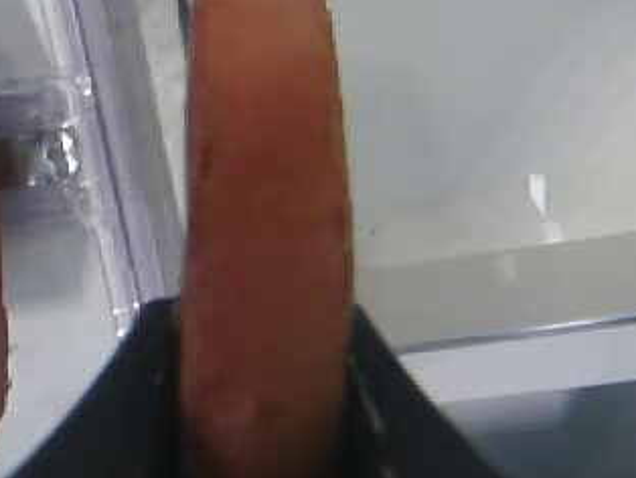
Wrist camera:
Looking through the camera, the spot at pixel 310,402 is about 89 millimetres away.
The spot at pixel 418,323 sits deeper in the scene than the spot at pixel 213,260, by 156 millimetres.
The camera depth at the spot at pixel 116,410 is 91 millimetres.
